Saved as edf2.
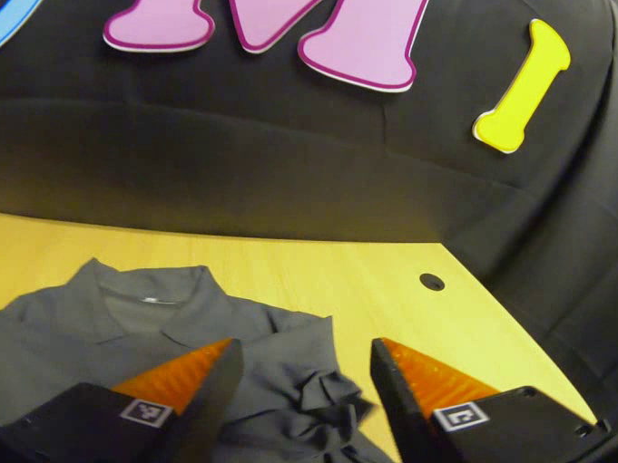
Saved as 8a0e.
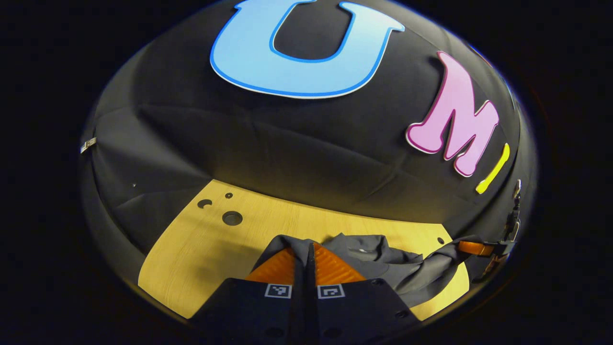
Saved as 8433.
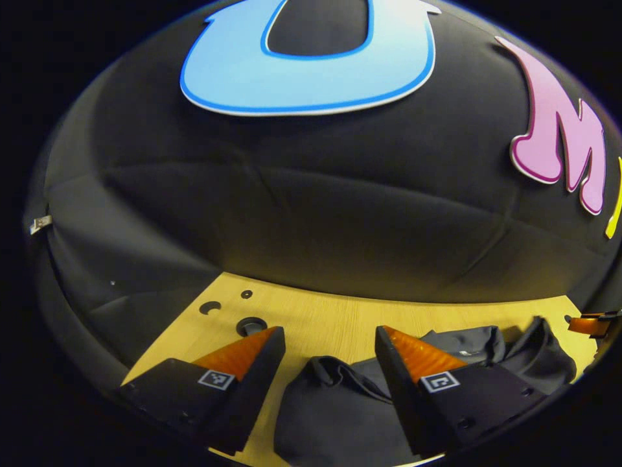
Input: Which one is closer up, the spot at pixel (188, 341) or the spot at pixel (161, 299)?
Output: The spot at pixel (188, 341)
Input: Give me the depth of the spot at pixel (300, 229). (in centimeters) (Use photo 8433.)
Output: 28.4 cm
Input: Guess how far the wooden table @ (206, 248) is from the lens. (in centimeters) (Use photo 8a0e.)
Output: 25.8 cm
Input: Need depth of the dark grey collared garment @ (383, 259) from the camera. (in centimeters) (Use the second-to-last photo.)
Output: 32.6 cm
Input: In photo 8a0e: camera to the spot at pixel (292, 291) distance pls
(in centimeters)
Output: 6.1 cm
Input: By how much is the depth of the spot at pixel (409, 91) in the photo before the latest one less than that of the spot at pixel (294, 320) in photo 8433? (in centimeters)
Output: 15.1 cm
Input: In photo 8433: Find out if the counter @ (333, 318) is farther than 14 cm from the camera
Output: Yes
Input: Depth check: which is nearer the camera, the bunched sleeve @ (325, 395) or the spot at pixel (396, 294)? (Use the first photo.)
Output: The bunched sleeve @ (325, 395)
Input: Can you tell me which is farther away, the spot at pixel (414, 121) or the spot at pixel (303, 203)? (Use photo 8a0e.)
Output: The spot at pixel (303, 203)
